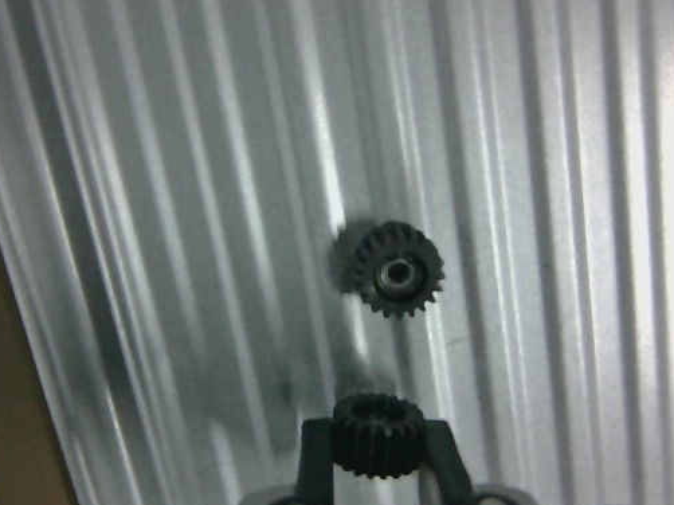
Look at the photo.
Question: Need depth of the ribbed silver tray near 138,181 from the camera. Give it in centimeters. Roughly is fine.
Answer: 15 cm.

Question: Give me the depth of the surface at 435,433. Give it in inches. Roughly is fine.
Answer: 6 in.

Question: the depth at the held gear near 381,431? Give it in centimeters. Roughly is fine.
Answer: 14 cm.

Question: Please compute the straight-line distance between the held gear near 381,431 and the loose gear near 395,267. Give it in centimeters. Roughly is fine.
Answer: 4 cm.

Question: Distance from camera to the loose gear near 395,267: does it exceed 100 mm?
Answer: Yes.

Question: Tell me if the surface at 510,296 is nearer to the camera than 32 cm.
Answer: Yes.

